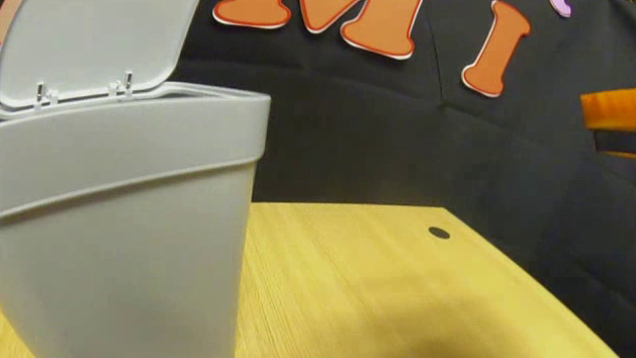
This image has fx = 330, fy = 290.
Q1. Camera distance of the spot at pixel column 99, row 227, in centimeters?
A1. 14.7

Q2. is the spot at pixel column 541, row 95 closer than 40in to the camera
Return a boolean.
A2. True

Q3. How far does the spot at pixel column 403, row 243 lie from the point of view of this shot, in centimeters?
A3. 62.7

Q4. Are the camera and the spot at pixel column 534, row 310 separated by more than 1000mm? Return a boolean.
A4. False

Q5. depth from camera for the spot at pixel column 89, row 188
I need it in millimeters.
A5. 137

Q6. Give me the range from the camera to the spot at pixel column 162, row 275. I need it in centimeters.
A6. 19.1

